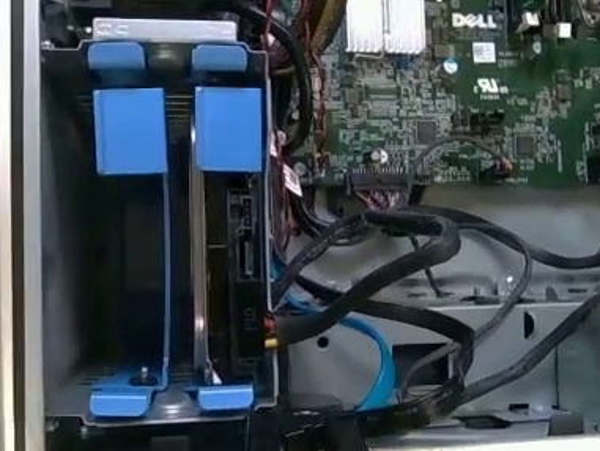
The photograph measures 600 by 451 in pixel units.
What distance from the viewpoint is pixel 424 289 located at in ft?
1.155

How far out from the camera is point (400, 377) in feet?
0.829

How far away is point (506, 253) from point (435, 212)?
55 millimetres

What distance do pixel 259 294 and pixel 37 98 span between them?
0.087 m

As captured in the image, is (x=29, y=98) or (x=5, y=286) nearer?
(x=29, y=98)

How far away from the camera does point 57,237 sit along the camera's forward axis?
19.8 cm

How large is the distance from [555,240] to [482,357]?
14.2 cm

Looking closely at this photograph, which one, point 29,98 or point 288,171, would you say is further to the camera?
point 288,171

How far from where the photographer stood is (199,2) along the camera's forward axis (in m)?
0.296

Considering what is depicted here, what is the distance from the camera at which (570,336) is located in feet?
0.847

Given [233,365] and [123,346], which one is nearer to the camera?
[233,365]

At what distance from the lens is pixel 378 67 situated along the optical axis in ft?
1.147

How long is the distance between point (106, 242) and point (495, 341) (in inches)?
7.52

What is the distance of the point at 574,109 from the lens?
0.373 m

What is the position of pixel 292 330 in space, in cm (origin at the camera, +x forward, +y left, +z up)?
(19.9, 0.3, -3.4)

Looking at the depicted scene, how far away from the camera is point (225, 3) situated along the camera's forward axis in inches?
10.41

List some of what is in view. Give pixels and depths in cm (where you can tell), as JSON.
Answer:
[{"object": "motherboard", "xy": [492, 49], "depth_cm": 36.4}, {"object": "disk", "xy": [230, 256], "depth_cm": 19.5}, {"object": "blue cable", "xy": [385, 374]}, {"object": "black wire", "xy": [443, 404]}]

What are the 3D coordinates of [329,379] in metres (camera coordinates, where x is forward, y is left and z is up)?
(0.251, -0.012, -0.062)
